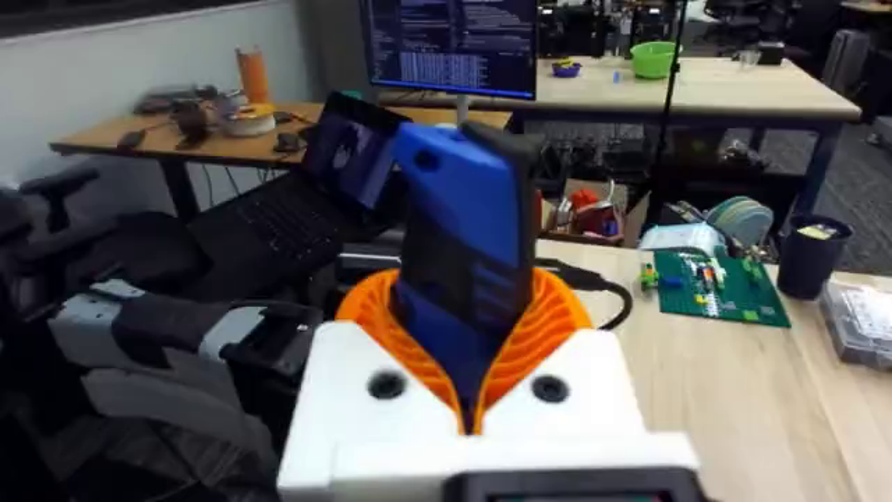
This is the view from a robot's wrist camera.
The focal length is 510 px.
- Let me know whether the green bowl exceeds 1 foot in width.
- No
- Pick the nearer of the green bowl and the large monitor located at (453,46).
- The large monitor
